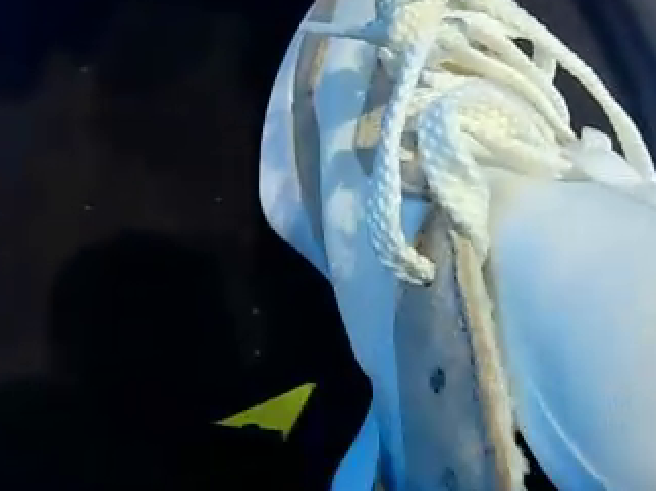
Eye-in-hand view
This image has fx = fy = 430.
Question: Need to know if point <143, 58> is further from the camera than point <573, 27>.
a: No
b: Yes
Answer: a

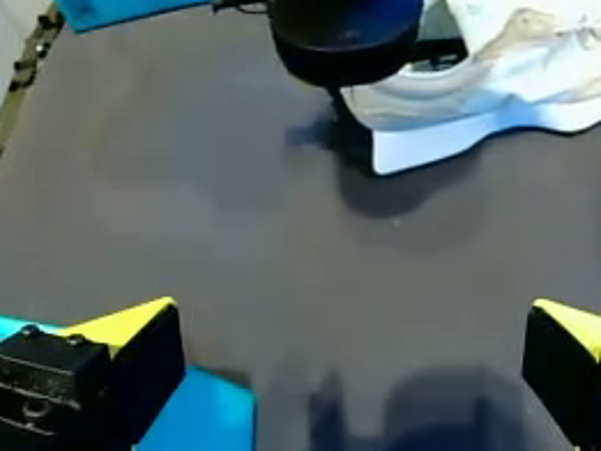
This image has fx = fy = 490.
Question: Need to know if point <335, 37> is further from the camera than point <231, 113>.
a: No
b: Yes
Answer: a

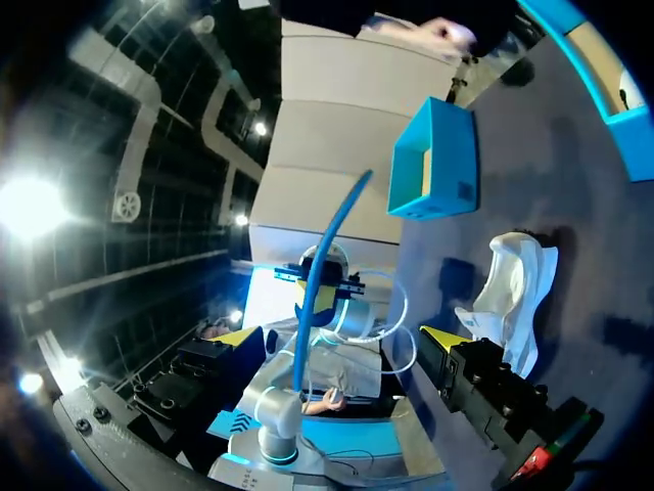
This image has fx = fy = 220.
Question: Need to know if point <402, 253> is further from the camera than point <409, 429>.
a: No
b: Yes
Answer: a

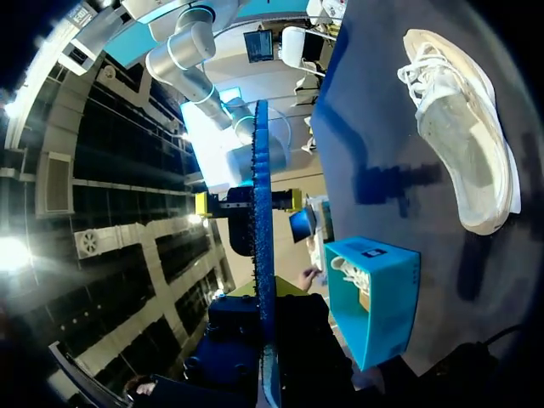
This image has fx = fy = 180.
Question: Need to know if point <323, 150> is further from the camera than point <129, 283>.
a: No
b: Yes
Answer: a

